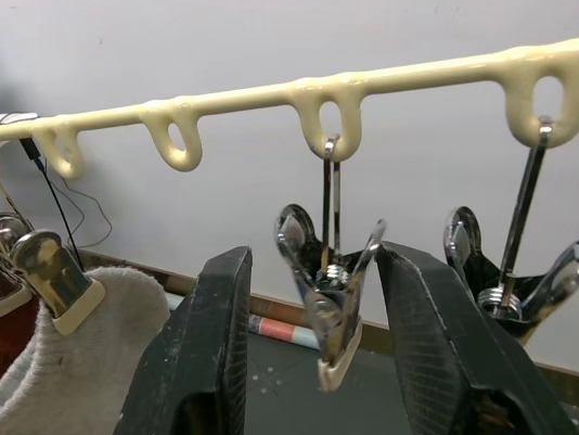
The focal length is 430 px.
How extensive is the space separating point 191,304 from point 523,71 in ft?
0.284

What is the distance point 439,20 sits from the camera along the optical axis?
2.054 ft

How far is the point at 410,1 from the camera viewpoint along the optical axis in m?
0.625

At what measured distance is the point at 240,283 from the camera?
0.082m

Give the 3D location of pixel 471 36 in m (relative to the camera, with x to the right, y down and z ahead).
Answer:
(0.267, -0.266, 0.623)

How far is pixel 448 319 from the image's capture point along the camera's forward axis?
69 millimetres

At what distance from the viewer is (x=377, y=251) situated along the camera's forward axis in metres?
0.106

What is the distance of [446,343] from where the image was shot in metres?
0.066

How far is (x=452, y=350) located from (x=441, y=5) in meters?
0.670

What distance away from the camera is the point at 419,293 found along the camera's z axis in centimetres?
7.9

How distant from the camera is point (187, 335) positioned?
68 millimetres

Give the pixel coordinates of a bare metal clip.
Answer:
(332,314)

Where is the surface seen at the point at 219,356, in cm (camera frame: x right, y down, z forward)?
(-1.1, 2.1, 6.4)

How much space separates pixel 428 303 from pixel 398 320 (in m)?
0.015

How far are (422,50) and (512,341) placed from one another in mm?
676

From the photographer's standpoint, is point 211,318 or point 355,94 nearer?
point 211,318
